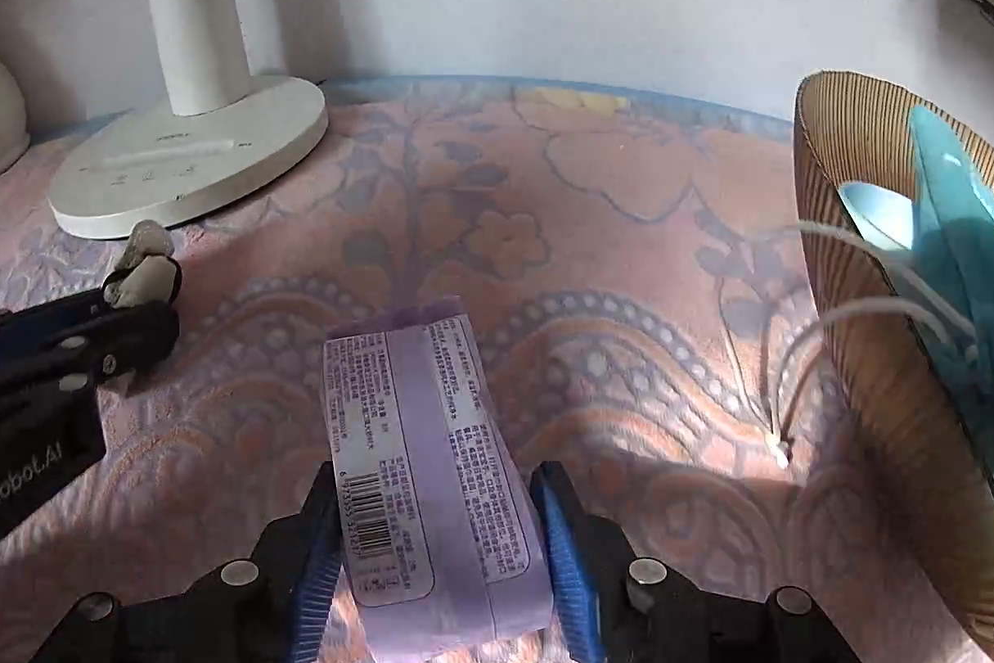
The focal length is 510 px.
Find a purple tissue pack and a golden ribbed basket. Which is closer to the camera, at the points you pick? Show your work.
Purple tissue pack: at (431, 471), depth ≈ 10.2 cm
Golden ribbed basket: at (865, 340), depth ≈ 8.0 cm
Depths: 8.0 < 10.2
Closer: golden ribbed basket
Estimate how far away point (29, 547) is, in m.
0.11
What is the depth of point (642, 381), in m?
0.14
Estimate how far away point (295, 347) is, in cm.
15.4
